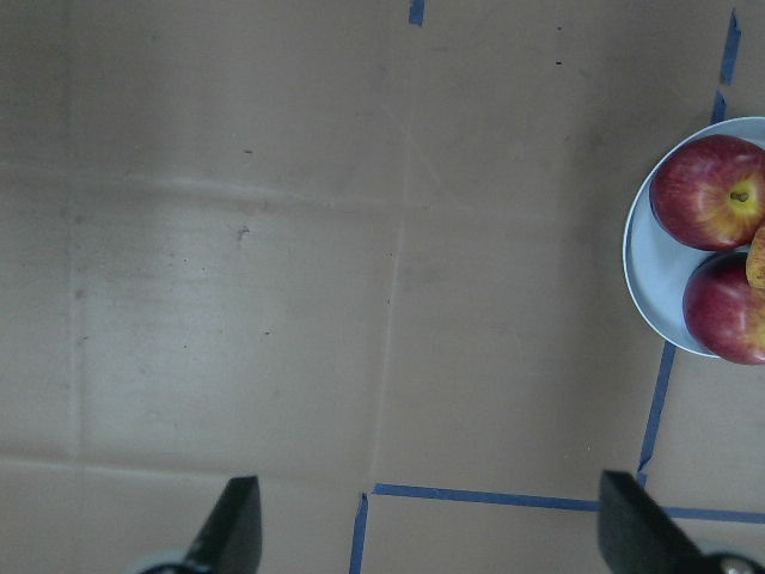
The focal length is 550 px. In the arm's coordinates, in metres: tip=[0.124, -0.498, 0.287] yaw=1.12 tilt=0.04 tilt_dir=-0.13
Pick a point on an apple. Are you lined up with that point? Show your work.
Apple: pixel (708, 188)
Spot straight below the gripper: (396, 312)
Gap right in the picture ≈ 0.201 m
Gap up in the picture ≈ 0.093 m
Picture right, in the arm's axes = (cos(yaw), sin(yaw)) = (cos(1.12), sin(1.12)) = (0.436, 0.900)
Picture up, in the arm's axes = (-sin(yaw), cos(yaw)) = (-0.900, 0.436)
Move = gap right × picture right + gap up × picture up = 0.201 × (0.436, 0.900) + 0.093 × (-0.900, 0.436) = (0.004, 0.221) m
New position = tip + move = (0.124, -0.498) + (0.004, 0.221) = (0.128, -0.277) m
Length of the move = √(0.004² + 0.221²) = 0.221 m
Lined up (within 0.02 m)? 0.221 ≥ 0.02, so no
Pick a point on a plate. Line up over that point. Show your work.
Plate: pixel (660, 263)
Spot straight below the gripper: (396, 312)
Gap right in the picture ≈ 0.208 m
Gap up in the picture ≈ 0.037 m
Picture right, in the arm's axes = (cos(yaw), sin(yaw)) = (cos(1.12), sin(1.12)) = (0.436, 0.900)
Picture up, in the arm's axes = (-sin(yaw), cos(yaw)) = (-0.900, 0.436)
Move = gap right × picture right + gap up × picture up = 0.208 × (0.436, 0.900) + 0.037 × (-0.900, 0.436) = (0.057, 0.203) m
New position = tip + move = (0.124, -0.498) + (0.057, 0.203) = (0.181, -0.295) m
Length of the move = √(0.057² + 0.203²) = 0.211 m
Already lined up (within 0.02 m)? 0.211 ≥ 0.02, so no
